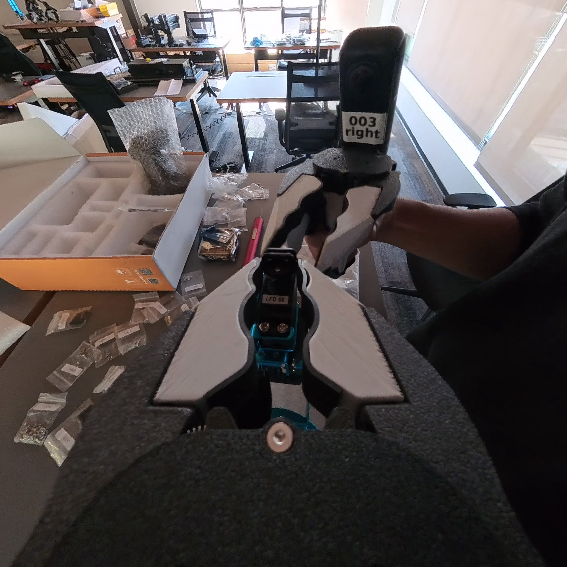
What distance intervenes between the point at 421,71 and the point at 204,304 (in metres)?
4.252

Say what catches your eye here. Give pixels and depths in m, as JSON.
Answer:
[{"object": "pink screwdriver", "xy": [253, 242], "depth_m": 0.464}, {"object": "grey table", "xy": [24, 478], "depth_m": 0.273}]

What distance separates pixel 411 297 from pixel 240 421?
1628mm

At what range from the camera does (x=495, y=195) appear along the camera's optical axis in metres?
1.738

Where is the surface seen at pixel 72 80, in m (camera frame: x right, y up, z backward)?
(-1.463, 1.408, -1.649)

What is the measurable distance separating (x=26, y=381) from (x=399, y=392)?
0.492 metres

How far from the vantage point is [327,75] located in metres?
1.683

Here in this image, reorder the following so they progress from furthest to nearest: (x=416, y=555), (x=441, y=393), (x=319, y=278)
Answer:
(x=319, y=278) → (x=441, y=393) → (x=416, y=555)

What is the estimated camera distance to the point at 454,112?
2.305m

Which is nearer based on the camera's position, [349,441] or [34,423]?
[349,441]

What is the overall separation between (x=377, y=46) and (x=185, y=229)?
389 mm

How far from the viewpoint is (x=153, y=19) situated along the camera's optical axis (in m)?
3.001

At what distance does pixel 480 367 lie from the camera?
231 mm

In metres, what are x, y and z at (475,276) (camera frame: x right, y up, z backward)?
(0.254, 0.009, -0.315)

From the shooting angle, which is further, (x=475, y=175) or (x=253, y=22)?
(x=253, y=22)

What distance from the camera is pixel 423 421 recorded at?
2.30 inches

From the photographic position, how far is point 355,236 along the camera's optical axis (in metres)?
0.164

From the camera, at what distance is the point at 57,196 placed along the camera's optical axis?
0.485 m
